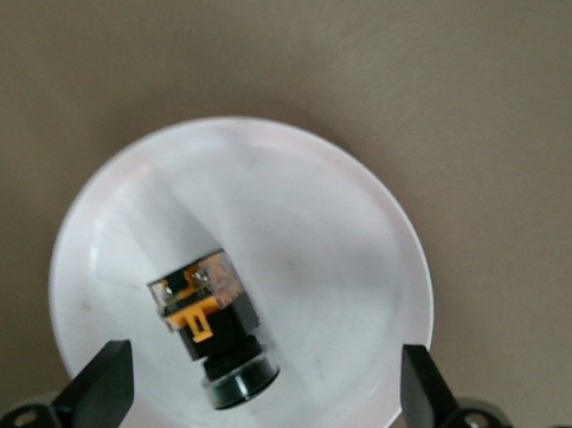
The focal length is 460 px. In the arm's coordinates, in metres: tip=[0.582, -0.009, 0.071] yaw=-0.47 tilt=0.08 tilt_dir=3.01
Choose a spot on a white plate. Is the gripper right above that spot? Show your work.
White plate: pixel (323, 246)
Where the gripper would land: (289, 286)
Error right in the picture ≈ 0.017 m
Error up in the picture ≈ 0.021 m
Picture right, in the arm's axes = (cos(yaw), sin(yaw)) = (cos(-0.47), sin(-0.47)) = (0.892, -0.453)
Picture up, in the arm's axes = (-sin(yaw), cos(yaw)) = (0.453, 0.892)
Move = error right × picture right + error up × picture up = 0.017 × (0.892, -0.453) + 0.021 × (0.453, 0.892) = (0.025, 0.011) m
New position = tip + move = (0.582, -0.009) + (0.025, 0.011) = (0.607, 0.002) m
Distance to move = √(0.025² + 0.011²) = 0.027 m
Lined up (within 0.02 m)? 0.027 ≥ 0.02, so no
